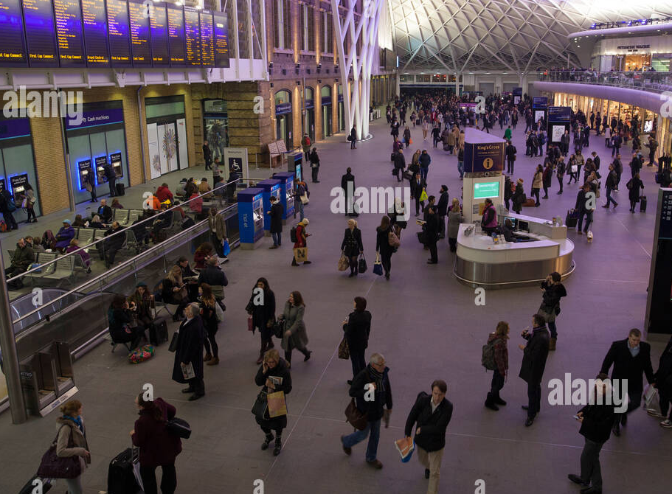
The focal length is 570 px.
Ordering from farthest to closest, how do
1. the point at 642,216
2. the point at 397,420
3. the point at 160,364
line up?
the point at 642,216, the point at 160,364, the point at 397,420

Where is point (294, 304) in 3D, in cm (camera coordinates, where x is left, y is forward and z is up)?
(63, 896, -89)

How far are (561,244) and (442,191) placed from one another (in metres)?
4.14

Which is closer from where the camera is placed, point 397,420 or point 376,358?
point 376,358

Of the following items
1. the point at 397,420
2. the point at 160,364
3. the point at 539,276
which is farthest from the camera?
the point at 539,276

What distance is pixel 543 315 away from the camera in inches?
295

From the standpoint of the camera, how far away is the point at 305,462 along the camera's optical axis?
22.8 ft

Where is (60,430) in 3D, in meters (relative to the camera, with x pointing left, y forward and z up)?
(2.71, 5.87, -1.81)

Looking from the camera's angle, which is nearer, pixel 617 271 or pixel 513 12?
pixel 617 271

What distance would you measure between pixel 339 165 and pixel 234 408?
23.5m

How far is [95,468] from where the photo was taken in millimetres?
6968

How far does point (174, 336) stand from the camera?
27.5 feet

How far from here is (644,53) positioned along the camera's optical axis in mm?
58167

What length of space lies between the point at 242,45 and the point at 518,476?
2454 cm

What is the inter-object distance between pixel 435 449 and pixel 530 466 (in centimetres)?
160

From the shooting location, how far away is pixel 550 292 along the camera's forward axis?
9.35 metres

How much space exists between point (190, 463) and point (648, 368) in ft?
18.8

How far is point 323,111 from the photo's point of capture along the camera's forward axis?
141 ft

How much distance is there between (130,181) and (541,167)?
17.0 m

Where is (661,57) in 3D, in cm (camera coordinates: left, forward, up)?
(-3232, 5461, 1878)

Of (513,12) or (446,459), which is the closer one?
(446,459)

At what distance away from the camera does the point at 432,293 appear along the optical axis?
41.6ft

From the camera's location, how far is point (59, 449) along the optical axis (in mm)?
5829
